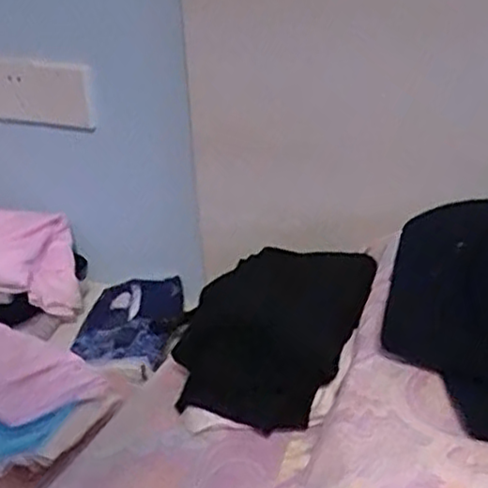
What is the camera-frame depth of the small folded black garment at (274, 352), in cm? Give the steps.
Edges: (176, 408), (376, 262)
Physical span parallel to the image plane ~ 23.7 cm
Span in pixels = sqrt((376 - 176)**2 + (408 - 262)**2) = 248 px
Focal length ~ 700 px
Depth = focal length * physical span / span in pixels = 700 * 23.7 / 248 = 66.9 cm
